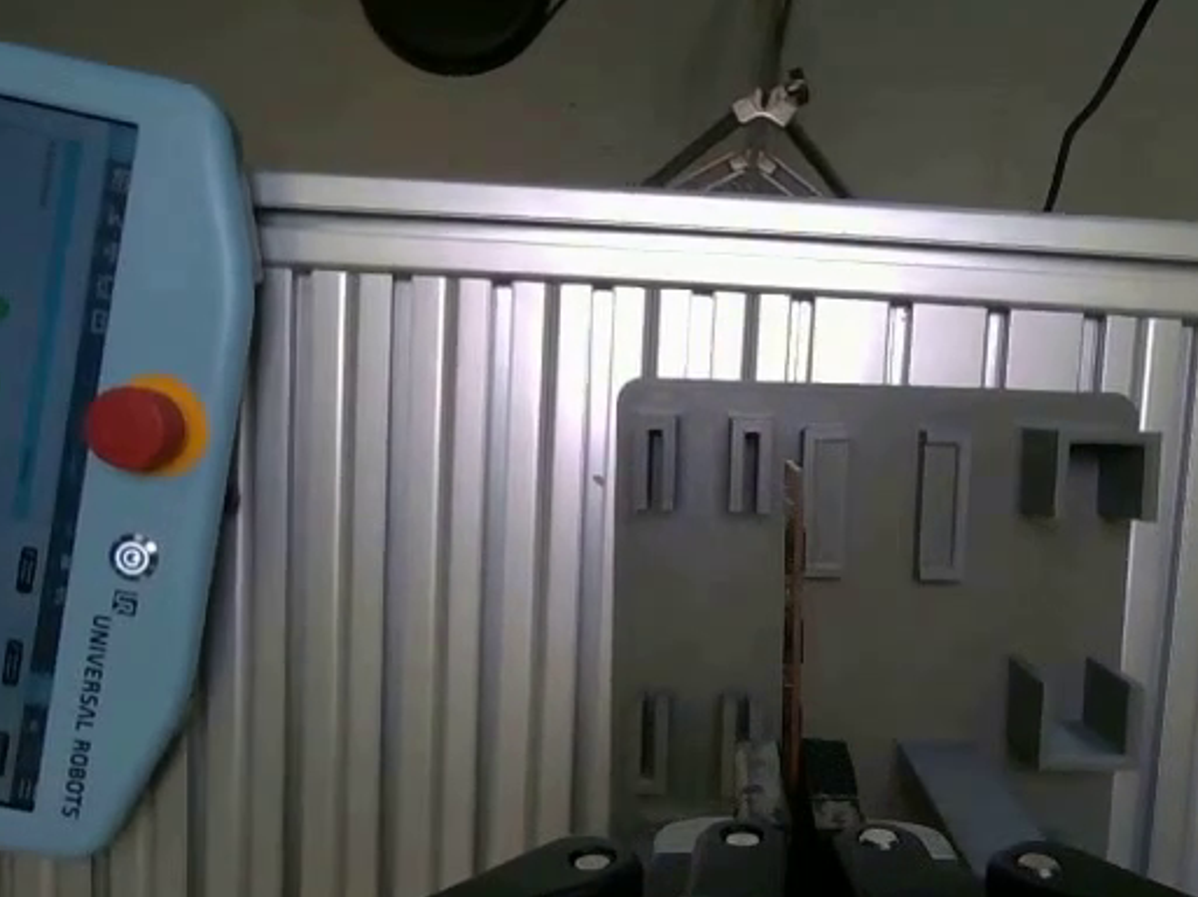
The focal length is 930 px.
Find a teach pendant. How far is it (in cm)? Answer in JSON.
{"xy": [71, 452], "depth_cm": 33.7}
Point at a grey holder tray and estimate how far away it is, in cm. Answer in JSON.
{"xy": [711, 594], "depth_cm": 36.7}
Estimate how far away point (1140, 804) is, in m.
0.385
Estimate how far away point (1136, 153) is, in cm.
114.3
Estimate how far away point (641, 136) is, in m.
1.138
